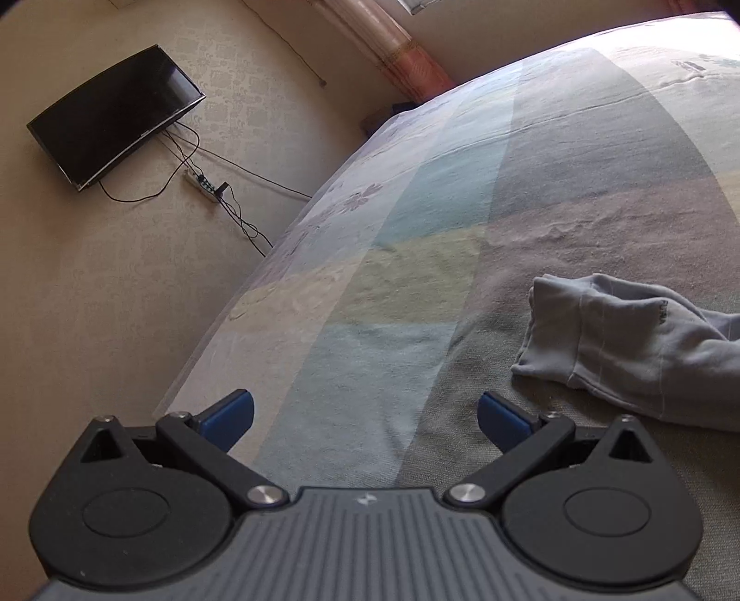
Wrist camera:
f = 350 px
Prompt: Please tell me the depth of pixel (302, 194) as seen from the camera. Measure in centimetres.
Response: 169.9

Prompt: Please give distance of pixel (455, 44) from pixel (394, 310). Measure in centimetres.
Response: 211.6

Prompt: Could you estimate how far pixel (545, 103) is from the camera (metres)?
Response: 0.449

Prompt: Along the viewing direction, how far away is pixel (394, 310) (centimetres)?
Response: 33.3

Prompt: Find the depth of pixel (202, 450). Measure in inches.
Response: 2.9

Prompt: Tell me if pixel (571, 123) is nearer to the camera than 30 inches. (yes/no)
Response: Yes.

